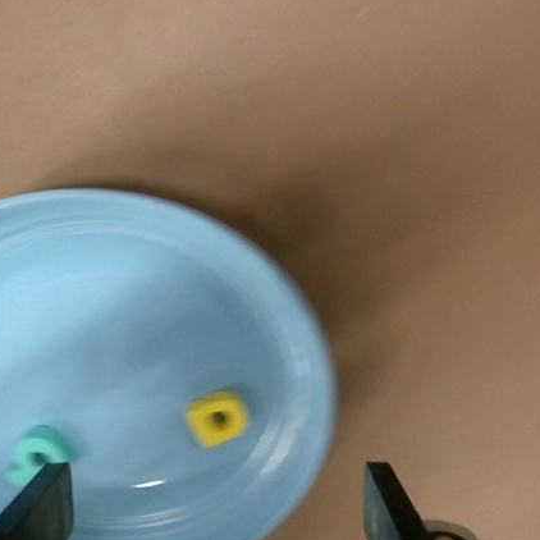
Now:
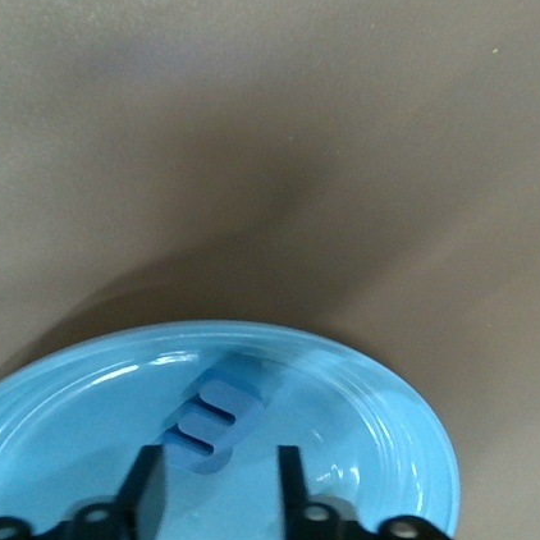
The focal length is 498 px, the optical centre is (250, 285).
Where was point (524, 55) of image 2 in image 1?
[389, 17]
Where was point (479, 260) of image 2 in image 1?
[361, 188]
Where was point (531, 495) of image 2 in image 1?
[426, 431]
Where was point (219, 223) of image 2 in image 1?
[142, 129]
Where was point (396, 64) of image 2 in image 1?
[284, 14]
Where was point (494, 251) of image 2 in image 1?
[375, 182]
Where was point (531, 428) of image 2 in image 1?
[421, 359]
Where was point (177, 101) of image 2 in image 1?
[112, 27]
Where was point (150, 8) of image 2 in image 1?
out of view
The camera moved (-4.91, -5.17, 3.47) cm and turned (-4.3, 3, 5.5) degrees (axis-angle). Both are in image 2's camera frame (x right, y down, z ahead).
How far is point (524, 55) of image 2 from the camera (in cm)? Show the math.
In image 1: (389, 17)
Lens distortion: small
Without the rotation = (389, 17) rotated by (4.3, -3, -5.5) degrees = (338, -41)
Shift in x = 338 - 524 = -186 px
Pixels from centre = 338 - 250 = 88 px
Depth = (focal length × move right - pixels from centre × move ahead) / shift = (498 × (-4.91) - 88 × 3.47) / (-186) = (-2445.18 - 305.36) / (-186) = -2750.54 / (-186) = 14.8 cm
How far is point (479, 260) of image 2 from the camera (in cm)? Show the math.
In image 1: (361, 188)
Lens distortion: small
Without the rotation = (361, 188) rotated by (4.3, -3, -5.5) degrees = (324, 141)
Shift in x = 324 - 479 = -155 px
Pixels from centre = 324 - 250 = 74 px
Depth = (focal length × move right - pixels from centre × move ahead) / shift = (498 × (-4.91) - 74 × 3.47) / (-155) = (-2445.18 - 256.78) / (-155) = -2701.96 / (-155) = 17.4 cm
